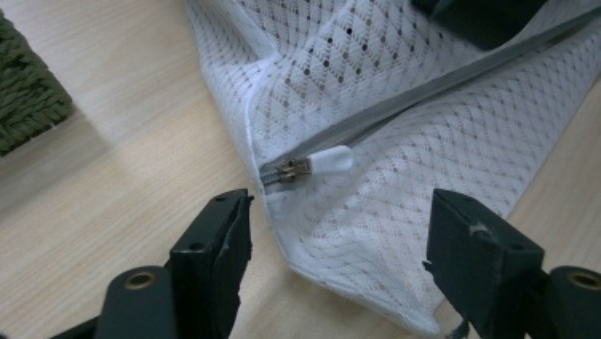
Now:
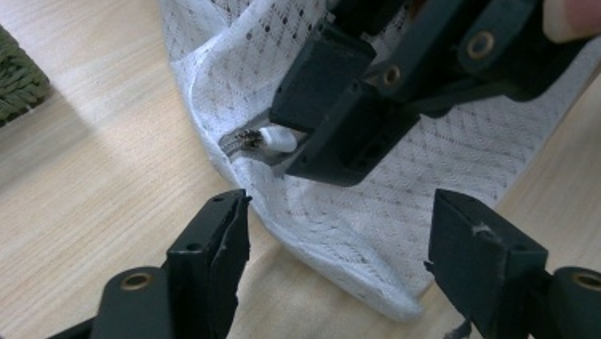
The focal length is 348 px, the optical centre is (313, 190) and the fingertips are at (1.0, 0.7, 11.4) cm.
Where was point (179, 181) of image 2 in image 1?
[192, 196]
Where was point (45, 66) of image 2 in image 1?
[68, 87]
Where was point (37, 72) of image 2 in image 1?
[62, 93]
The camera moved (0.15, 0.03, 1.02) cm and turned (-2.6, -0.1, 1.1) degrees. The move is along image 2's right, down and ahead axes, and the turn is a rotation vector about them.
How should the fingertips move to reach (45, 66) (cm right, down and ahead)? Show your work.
In image 1: (68, 87)
Lens distortion: small
Corrected for the turn = (68, 87) rotated by (2.6, 0.1, -1.1) degrees = (63, 75)
Disparity in x = 63 - 45 = 18 px
Pixels from centre = 63 - 313 = -250 px
Depth = (focal length · move right - pixels from centre · move ahead) / disparity = (348 · 0.15 - (-250) · 1.02) / 18 = (52.2 - (-255)) / 18 = 307.2 / 18 = 17.1 cm
Right of the camera ≈ -13.3 cm
Down from the camera ≈ -6.2 cm
Offset = (right, down, depth) - fingertips = (-13.3, -6.2, 17.1) - (1.0, 0.7, 11.4) = (-14.3, -6.9, 5.7) cm
Would closing now pinch that exact spot? no
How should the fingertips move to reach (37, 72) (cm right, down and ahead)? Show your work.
In image 1: (62, 93)
Lens distortion: small
Corrected for the turn = (62, 93) rotated by (2.6, 0.1, -1.1) degrees = (58, 81)
Disparity in x = 58 - 37 = 21 px
Pixels from centre = 58 - 313 = -255 px
Depth = (focal length · move right - pixels from centre · move ahead) / disparity = (348 · 0.15 - (-255) · 1.02) / 21 = (52.2 - (-260.1)) / 21 = 312.3 / 21 = 14.9 cm
Right of the camera = (x - centre x) · depth / focal length = (37 - 313) · 14.9 / 348 = -11.8 cm
Down from the camera = (y - centre y) · depth / focal length = (72 - 190) · 14.9 / 348 = -5.1 cm
Offset = (right, down, depth) - fingertips = (-11.8, -5.1, 14.9) - (1.0, 0.7, 11.4) = (-12.8, -5.8, 3.5) cm
Would closing now pinch that exact spot? no
